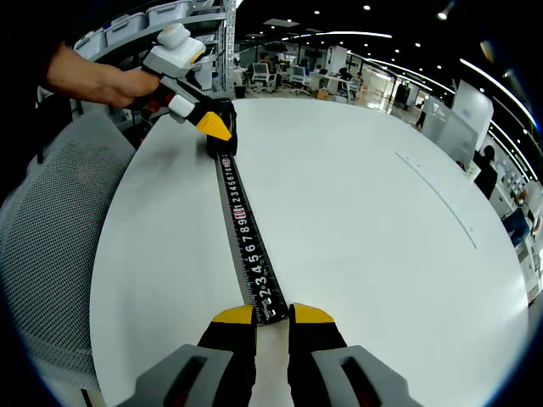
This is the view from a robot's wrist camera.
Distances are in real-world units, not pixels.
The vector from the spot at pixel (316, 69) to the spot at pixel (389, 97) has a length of two hundred eighteen centimetres.
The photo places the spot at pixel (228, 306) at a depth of twelve centimetres.
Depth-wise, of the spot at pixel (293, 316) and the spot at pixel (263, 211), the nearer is the spot at pixel (293, 316).
